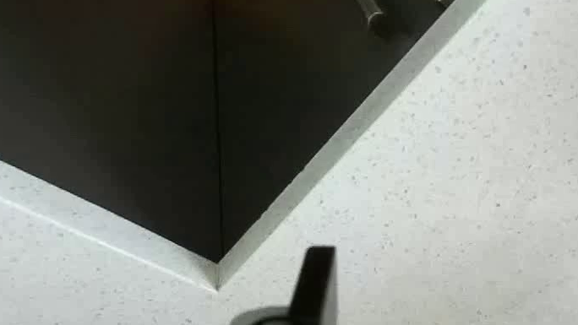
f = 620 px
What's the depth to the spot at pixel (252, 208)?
0.543 metres from the camera.
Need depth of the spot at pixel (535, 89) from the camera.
Approximately 0.419 metres.
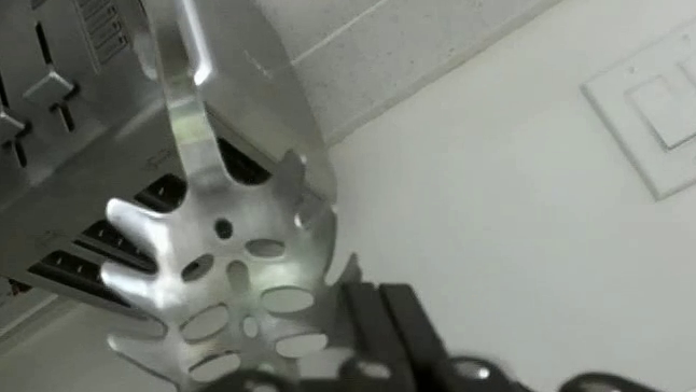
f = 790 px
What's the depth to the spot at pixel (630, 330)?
0.636 metres from the camera.
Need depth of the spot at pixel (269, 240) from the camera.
Approximately 0.185 metres.
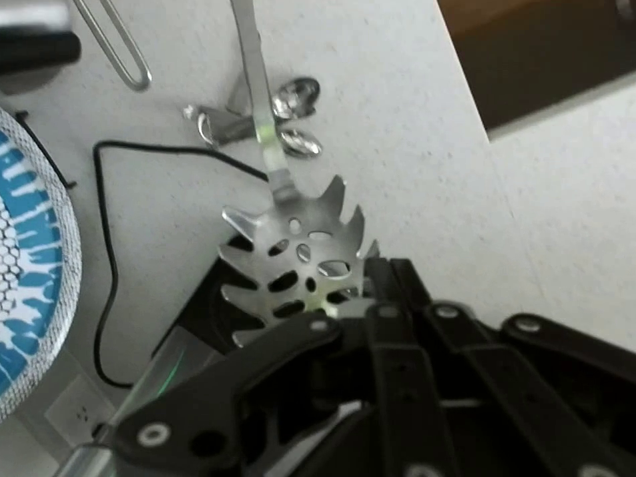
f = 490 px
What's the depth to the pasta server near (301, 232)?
0.187 metres from the camera.
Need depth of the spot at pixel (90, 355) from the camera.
Approximately 0.688 metres.
